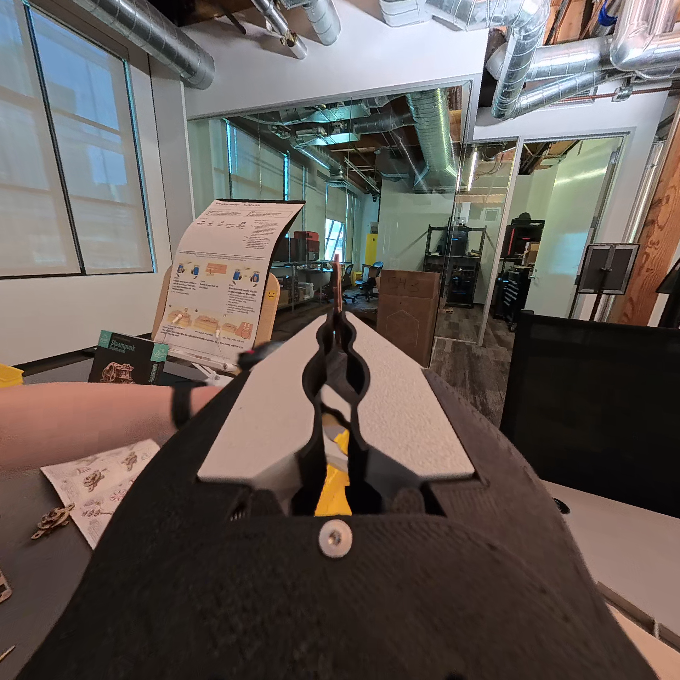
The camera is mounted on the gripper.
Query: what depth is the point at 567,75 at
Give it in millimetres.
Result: 2484 millimetres
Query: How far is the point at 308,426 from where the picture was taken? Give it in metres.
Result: 0.076 metres
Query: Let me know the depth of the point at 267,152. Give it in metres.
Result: 4.994 metres
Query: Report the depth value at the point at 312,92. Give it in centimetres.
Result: 258.9 centimetres
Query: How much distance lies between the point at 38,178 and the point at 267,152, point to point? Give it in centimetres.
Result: 345.5 centimetres
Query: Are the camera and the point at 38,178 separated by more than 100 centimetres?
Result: yes
